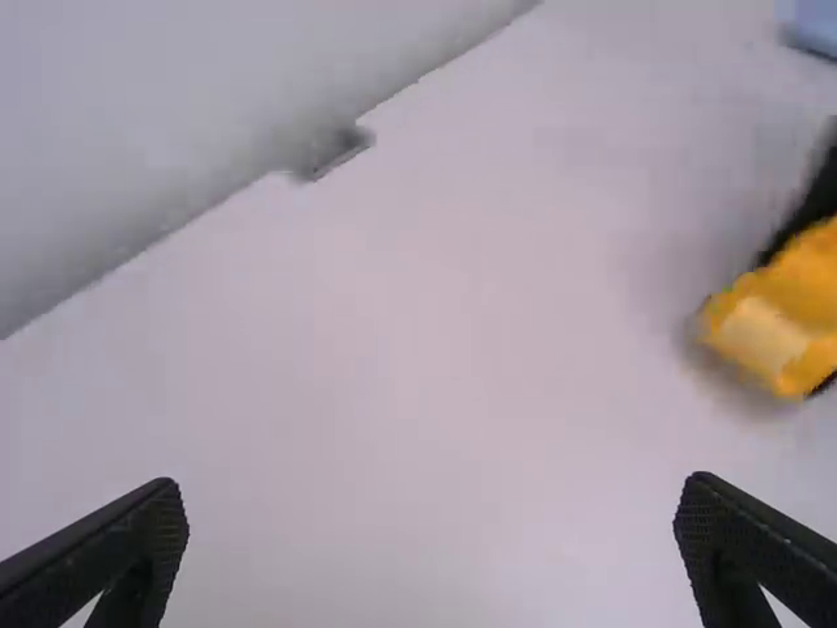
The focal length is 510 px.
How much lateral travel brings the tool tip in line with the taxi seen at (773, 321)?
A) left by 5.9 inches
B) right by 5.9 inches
B
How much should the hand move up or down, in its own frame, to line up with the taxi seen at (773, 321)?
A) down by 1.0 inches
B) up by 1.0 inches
A
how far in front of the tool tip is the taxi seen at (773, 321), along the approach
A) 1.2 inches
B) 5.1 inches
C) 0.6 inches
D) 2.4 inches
B
